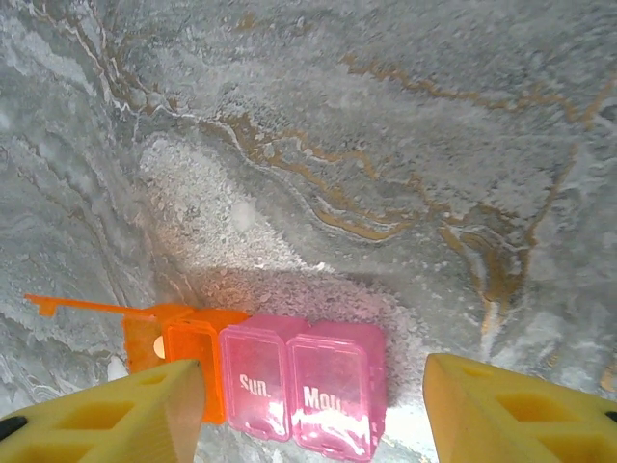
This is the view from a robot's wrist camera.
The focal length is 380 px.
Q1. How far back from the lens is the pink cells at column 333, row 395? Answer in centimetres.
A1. 11.7

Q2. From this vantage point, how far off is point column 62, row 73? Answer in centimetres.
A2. 20.1

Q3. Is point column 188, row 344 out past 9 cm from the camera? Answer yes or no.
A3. yes

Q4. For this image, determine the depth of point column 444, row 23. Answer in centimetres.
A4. 11.1

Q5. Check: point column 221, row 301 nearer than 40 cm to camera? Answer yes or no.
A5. yes

